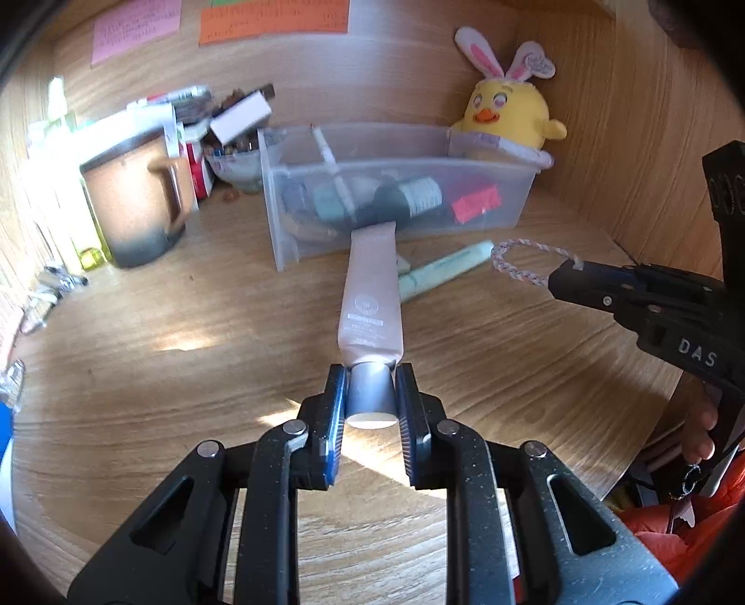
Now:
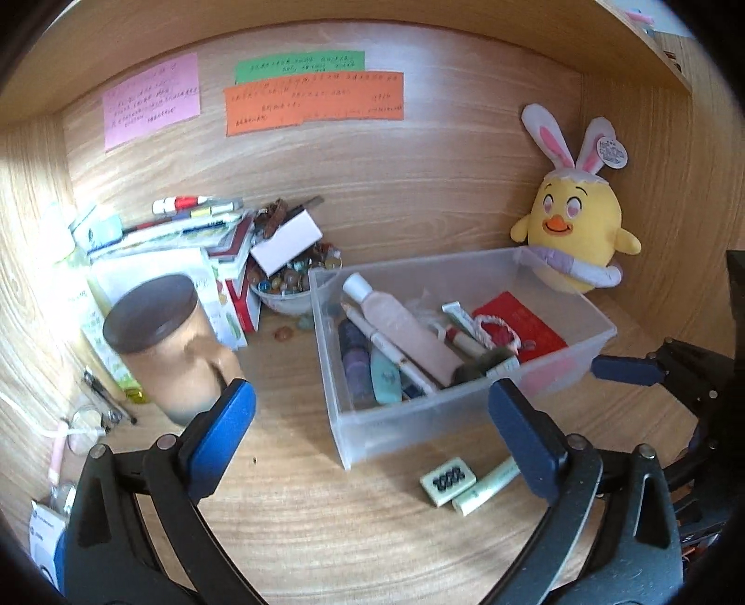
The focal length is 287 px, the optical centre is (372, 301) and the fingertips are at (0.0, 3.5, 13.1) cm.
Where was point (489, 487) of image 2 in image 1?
[429, 276]
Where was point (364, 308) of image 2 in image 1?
[304, 152]
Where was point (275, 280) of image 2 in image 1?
[228, 148]
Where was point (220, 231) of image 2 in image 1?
[186, 103]
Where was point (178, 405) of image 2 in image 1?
[131, 229]
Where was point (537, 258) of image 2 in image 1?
[463, 132]
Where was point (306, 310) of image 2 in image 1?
[254, 173]
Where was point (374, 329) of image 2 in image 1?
[313, 164]
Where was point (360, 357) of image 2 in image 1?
[300, 189]
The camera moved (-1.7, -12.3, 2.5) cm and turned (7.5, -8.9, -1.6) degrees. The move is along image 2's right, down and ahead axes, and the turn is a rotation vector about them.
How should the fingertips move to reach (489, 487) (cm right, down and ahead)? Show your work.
In image 1: (429, 276)
Lens distortion: too large to triangulate
Depth by eye ≈ 15.6 cm
Right of the camera ≈ 8.1 cm
Down from the camera ≈ 13.0 cm
From the fingertips = (right, down, depth) - fingertips = (8.1, 13.0, 15.6) - (0.0, 3.5, 13.1) = (8.1, 9.5, 2.5) cm
Is that point where the fingertips would close? no
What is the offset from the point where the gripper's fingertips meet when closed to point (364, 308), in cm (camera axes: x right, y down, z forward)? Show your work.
In image 1: (304, 152)
Lens distortion: too large to triangulate
Depth by eye ≈ 25.8 cm
Right of the camera = (x - centre x) * depth / focal length = (364 - 372) * 25.8 / 287 = -0.7 cm
Down from the camera = (y - centre y) * depth / focal length = (308 - 301) * 25.8 / 287 = 0.6 cm
From the fingertips = (right, down, depth) - fingertips = (-0.7, 0.6, 25.8) - (0.0, 3.5, 13.1) = (-0.7, -2.9, 12.7) cm
Is that point where the fingertips would close? no
